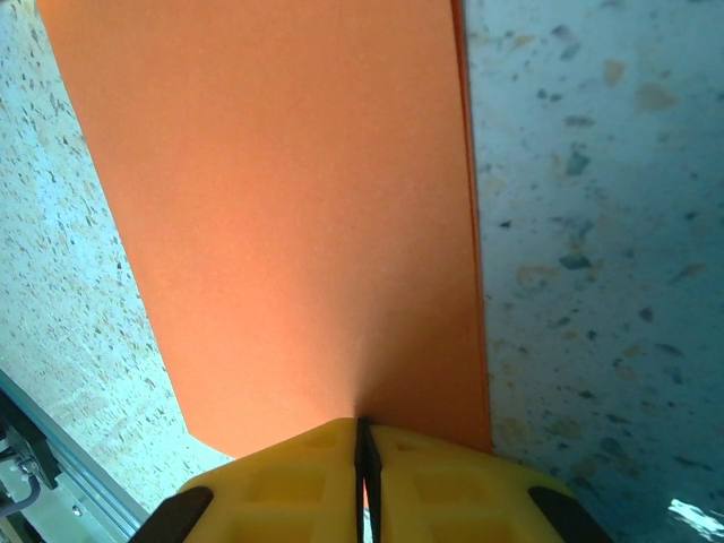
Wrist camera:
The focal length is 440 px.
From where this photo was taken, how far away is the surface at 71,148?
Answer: 11.3 centimeters
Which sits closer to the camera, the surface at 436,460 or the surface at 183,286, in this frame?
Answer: The surface at 436,460
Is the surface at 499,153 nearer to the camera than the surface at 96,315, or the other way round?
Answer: The surface at 499,153
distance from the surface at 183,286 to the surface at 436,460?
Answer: 7.3 centimeters
